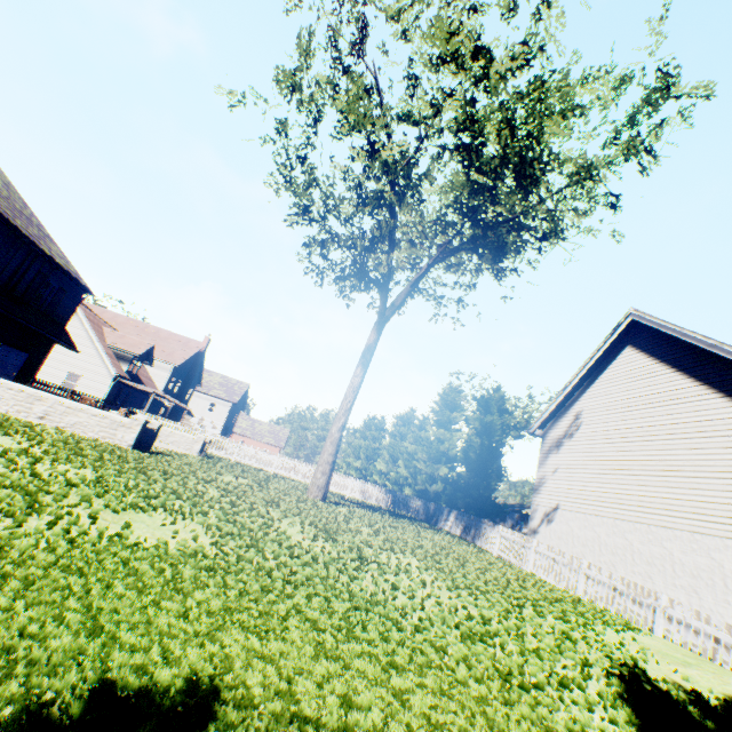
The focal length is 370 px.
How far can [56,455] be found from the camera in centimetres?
713

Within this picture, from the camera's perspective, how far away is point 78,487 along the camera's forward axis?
5.74 meters

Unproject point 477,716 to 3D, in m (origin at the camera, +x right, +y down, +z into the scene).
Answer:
(0.98, 3.07, 3.20)

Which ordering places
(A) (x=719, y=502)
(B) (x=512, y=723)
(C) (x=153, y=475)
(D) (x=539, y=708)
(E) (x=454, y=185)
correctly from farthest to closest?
(E) (x=454, y=185), (A) (x=719, y=502), (C) (x=153, y=475), (D) (x=539, y=708), (B) (x=512, y=723)

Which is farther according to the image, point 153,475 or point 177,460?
point 177,460

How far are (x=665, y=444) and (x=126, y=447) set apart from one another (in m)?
16.9

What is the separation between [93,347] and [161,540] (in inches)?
1195

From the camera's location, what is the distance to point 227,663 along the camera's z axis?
9.50ft

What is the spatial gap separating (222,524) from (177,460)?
7452 mm

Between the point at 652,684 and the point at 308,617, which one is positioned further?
the point at 652,684

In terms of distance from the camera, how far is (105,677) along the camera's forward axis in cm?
250

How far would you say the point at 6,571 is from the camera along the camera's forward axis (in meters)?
3.19

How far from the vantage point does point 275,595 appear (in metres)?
4.20

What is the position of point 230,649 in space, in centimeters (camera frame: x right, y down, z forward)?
(-116, 242, 313)

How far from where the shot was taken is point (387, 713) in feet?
9.71

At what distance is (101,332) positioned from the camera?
2994 cm

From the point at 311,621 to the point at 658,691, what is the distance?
5.00 meters

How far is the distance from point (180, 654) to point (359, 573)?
3.47 m

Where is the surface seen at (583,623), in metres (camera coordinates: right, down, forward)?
(4.15, 4.91, 6.97)

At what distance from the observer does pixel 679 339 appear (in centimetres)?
1243

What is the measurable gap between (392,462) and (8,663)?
4450 cm

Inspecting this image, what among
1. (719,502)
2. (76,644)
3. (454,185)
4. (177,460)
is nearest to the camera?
(76,644)

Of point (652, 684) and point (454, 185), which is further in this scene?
point (454, 185)
